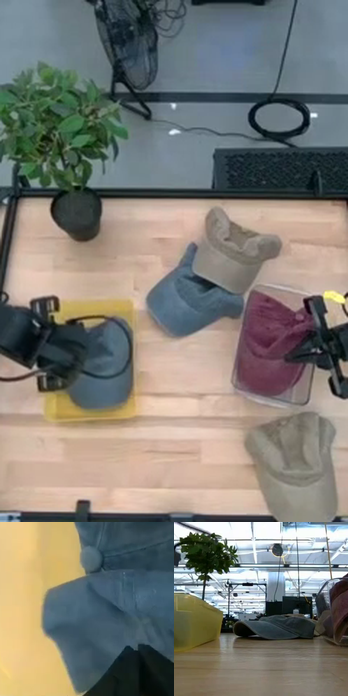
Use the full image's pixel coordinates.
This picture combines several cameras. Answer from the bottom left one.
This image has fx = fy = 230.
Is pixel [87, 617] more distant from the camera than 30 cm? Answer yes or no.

no

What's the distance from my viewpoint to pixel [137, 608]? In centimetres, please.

around 12.2 cm

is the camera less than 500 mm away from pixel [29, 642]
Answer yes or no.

yes

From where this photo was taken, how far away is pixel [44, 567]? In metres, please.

around 0.180 m

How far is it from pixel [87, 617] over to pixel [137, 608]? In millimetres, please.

around 32 mm

